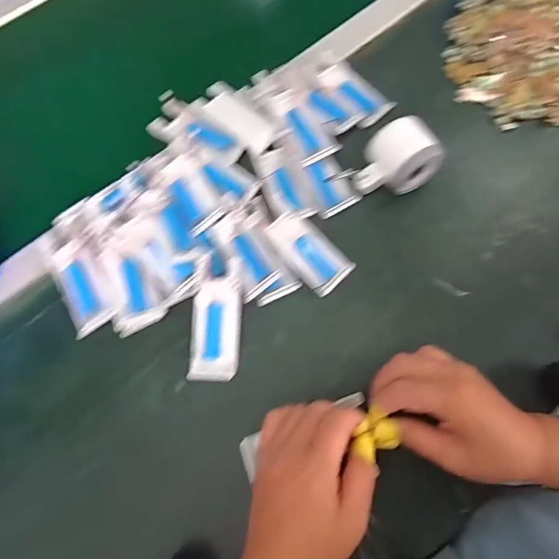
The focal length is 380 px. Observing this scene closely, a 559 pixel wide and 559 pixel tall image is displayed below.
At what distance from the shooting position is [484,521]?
0.292 metres

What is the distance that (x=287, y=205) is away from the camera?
380 mm

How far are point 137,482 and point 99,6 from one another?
29.27 inches

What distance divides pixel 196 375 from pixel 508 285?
0.302m

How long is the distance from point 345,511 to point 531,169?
1.225 ft

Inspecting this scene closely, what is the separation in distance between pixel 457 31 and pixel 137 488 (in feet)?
1.935

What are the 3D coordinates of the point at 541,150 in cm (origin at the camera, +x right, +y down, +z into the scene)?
(28.6, -14.1, 38.7)

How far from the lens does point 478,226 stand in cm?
36.9

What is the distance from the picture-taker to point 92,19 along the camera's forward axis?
663 mm

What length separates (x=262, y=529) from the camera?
27.0 centimetres

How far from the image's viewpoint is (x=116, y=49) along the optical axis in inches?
27.69

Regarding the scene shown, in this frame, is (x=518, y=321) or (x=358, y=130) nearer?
(x=518, y=321)

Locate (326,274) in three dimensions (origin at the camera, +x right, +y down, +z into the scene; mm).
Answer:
(46, -5, 367)

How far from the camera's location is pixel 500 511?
28.8 centimetres

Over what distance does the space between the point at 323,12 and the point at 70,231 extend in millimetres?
678

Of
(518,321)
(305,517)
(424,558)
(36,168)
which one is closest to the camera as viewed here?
(305,517)

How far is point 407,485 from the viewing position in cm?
32.3

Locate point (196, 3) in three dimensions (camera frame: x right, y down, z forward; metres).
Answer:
(-0.161, -0.539, 0.727)

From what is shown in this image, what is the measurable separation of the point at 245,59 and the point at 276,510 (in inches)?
32.89

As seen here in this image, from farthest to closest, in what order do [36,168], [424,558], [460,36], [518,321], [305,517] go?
[36,168]
[460,36]
[518,321]
[424,558]
[305,517]

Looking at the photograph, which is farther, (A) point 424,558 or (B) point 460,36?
(B) point 460,36

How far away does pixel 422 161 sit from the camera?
34.9 cm

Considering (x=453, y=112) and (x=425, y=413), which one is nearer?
(x=425, y=413)
